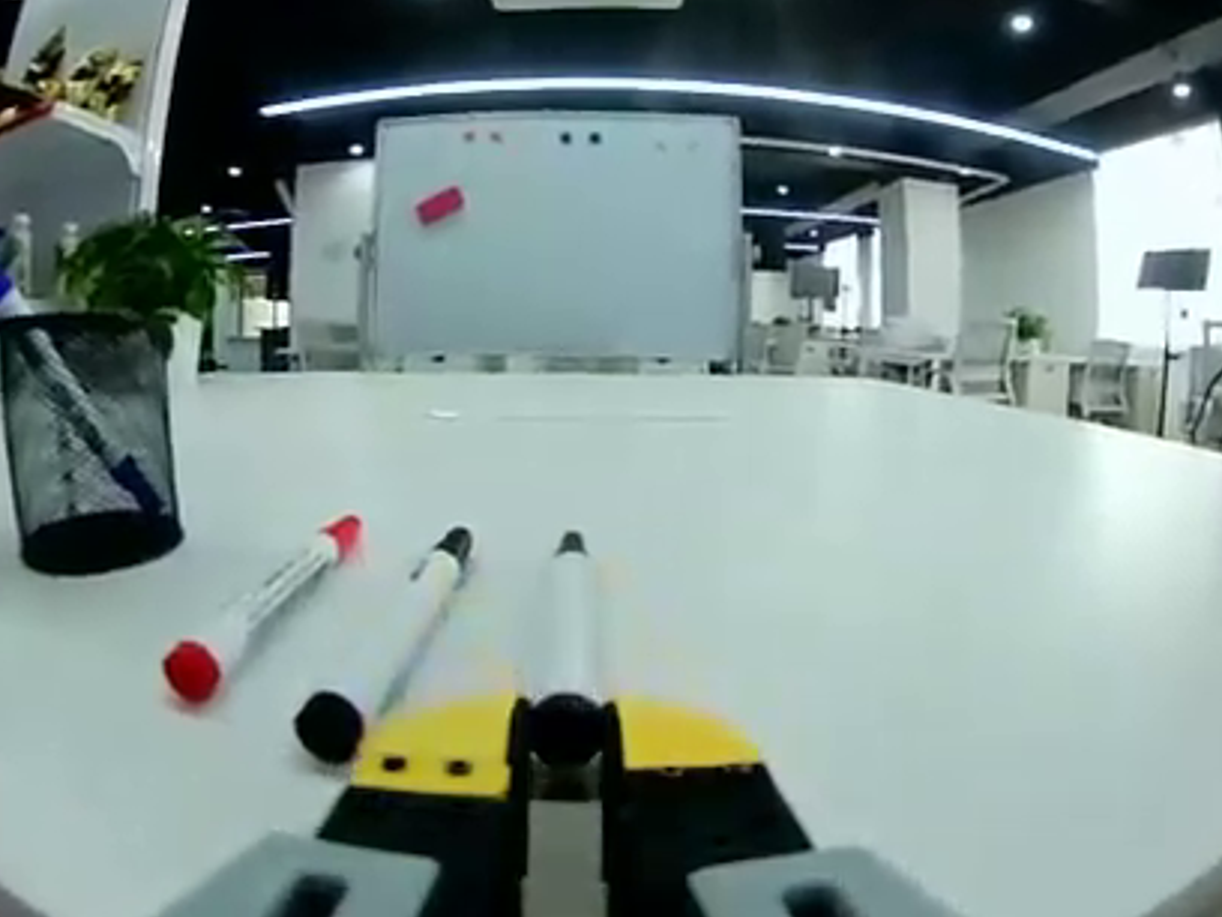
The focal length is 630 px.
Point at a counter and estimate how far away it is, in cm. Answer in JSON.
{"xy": [932, 576], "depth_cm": 20.0}
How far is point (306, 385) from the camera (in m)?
1.005
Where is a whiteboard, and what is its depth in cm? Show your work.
Position in the image: (555, 238)
Opposite edges: (369, 241), (744, 241)
Size in the image = 744 - 369 = 375 px
True size ≈ 90.0 cm
Distance from the camera = focal length * true size / size in the image = 630 * 90.0 / 375 = 151.2 cm
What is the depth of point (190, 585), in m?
0.188
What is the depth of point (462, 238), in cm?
144.7
